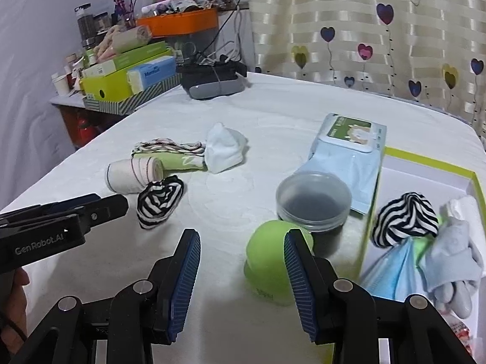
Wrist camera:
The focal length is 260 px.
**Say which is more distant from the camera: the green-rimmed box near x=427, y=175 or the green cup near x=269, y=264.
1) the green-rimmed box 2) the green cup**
1

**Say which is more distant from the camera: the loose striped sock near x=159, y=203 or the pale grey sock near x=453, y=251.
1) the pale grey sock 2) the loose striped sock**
2

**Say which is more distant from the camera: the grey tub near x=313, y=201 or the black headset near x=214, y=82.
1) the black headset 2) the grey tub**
1

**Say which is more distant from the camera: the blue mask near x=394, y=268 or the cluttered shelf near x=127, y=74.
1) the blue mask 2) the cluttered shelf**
2

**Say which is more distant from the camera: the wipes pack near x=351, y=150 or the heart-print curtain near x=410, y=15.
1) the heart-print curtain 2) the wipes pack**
1

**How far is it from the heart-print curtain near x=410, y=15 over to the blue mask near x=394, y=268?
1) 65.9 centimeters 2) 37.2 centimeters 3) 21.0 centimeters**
1

